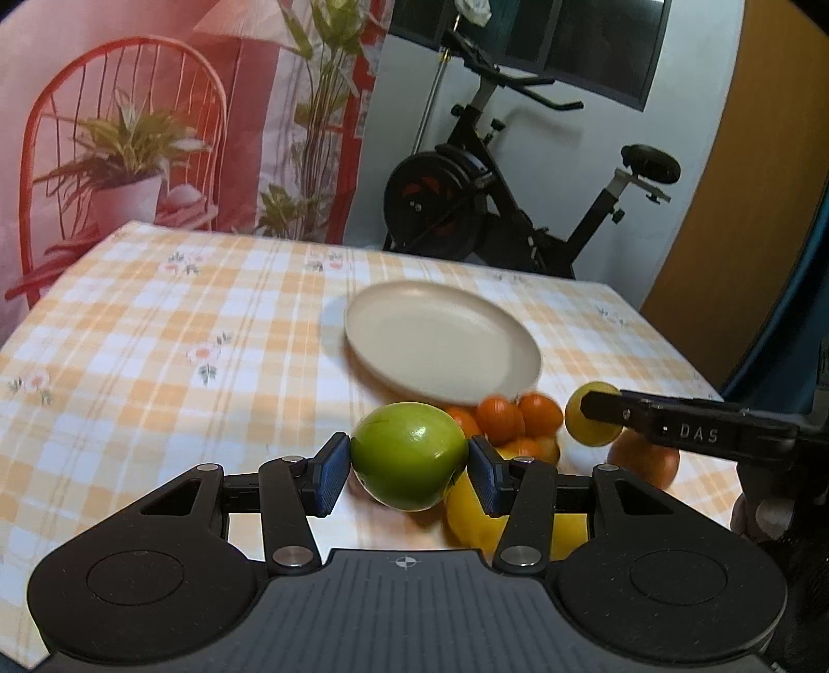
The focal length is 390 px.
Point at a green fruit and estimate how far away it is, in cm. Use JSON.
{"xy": [410, 449], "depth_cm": 12.9}
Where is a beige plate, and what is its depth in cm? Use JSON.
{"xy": [436, 342], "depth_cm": 38.7}
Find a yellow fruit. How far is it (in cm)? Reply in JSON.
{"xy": [591, 433], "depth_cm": 23.5}
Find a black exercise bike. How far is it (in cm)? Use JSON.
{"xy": [436, 199], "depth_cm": 140.7}
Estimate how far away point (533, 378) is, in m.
0.34
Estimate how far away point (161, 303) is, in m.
0.34
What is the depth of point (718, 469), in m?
0.32
